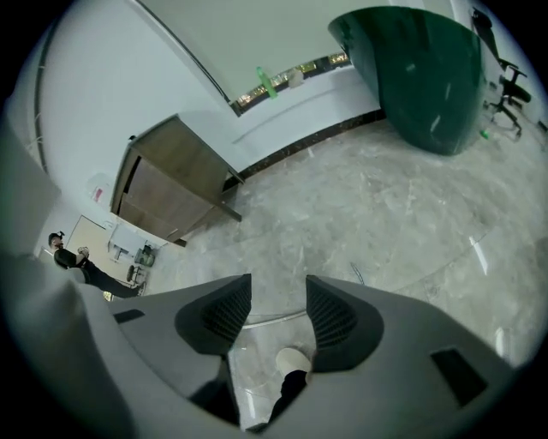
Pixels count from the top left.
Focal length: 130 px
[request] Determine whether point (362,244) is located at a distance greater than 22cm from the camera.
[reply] yes
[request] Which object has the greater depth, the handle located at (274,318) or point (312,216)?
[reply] point (312,216)
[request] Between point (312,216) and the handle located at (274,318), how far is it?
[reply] approx. 50.0cm
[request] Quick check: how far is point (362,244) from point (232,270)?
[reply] approx. 67.8cm
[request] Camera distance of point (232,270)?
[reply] approx. 70.1cm
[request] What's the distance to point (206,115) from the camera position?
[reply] approx. 68.4cm
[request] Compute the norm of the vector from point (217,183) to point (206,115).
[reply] approx. 48.2cm
